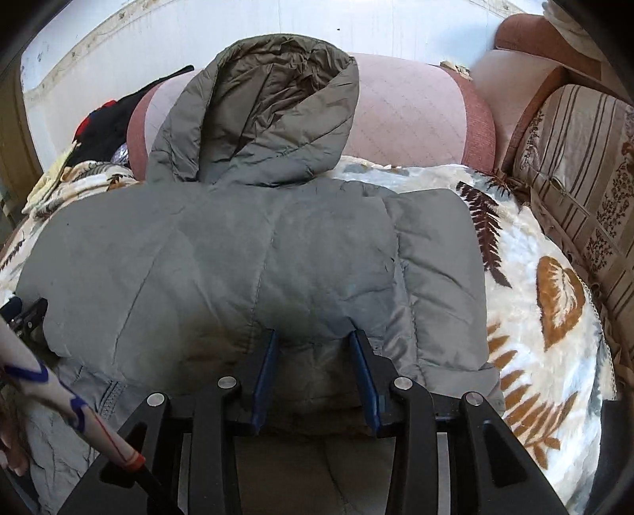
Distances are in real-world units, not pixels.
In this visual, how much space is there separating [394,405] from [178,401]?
0.07 meters

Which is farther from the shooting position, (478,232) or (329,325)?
(478,232)

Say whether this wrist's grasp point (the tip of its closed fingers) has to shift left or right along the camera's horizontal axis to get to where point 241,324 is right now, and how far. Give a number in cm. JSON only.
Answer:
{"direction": "left", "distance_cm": 3.7}

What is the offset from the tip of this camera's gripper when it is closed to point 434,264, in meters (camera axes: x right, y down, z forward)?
(0.075, -0.042, 0.012)

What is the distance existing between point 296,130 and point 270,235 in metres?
0.17

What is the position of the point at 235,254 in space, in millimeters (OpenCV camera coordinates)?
(-43, -11, 132)

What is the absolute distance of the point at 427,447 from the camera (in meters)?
0.05

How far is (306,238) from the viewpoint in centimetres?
13.5

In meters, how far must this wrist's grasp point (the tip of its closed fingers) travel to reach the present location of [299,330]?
0.01

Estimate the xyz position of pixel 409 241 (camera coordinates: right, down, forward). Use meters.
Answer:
(0.064, -0.022, 0.153)

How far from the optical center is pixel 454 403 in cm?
6.7

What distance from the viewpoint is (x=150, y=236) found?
13.8 centimetres

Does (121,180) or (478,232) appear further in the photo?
(121,180)

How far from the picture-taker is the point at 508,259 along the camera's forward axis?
0.693 ft

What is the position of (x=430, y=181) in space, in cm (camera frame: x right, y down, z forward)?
(18.2, -14.3, 32.7)

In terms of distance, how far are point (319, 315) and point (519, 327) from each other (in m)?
0.19

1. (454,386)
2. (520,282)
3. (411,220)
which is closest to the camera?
(454,386)

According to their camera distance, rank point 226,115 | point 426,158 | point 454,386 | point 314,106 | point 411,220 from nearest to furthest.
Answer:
point 454,386 < point 411,220 < point 314,106 < point 226,115 < point 426,158

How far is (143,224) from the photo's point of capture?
14.3 centimetres

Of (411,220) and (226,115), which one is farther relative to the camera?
(226,115)

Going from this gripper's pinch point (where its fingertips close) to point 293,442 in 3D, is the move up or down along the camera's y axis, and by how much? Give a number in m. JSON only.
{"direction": "down", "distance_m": 0.054}

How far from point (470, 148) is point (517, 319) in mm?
348

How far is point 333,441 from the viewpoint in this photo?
0.11 meters

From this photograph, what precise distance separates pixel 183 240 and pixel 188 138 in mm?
194

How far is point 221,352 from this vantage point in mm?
112

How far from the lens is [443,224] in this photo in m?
0.16

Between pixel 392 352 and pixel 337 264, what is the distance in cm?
5.4
